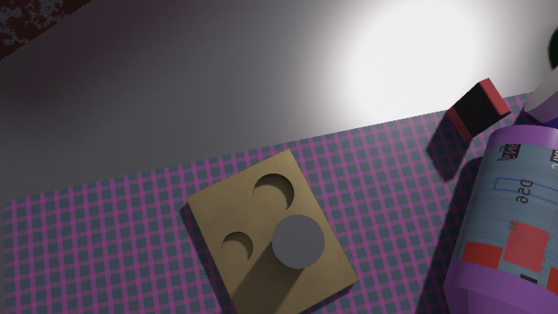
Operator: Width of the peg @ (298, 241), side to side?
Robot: 3.1 cm.
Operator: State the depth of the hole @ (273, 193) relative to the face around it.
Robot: 1.1 cm.
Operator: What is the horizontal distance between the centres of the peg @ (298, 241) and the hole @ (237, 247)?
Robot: 4.0 cm.
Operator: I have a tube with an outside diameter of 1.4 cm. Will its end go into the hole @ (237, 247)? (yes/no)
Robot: Yes.
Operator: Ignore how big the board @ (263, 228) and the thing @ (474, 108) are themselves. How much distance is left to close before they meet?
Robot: 13.4 cm.
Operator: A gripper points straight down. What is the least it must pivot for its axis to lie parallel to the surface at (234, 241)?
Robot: 90 deg.
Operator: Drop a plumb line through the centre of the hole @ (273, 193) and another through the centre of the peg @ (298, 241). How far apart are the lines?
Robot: 4.2 cm.
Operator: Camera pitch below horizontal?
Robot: 74 deg.
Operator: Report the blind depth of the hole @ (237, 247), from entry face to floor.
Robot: 0.9 cm.
